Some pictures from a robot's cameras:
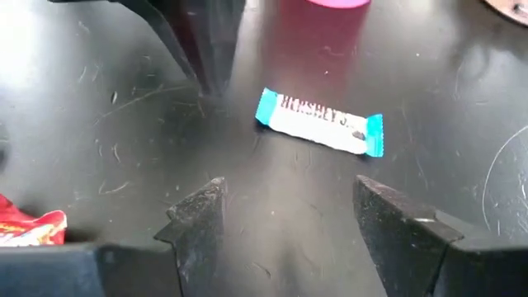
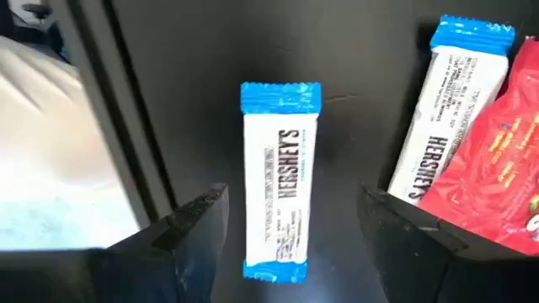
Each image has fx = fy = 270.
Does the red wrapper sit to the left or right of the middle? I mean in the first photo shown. left
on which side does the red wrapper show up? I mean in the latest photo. right
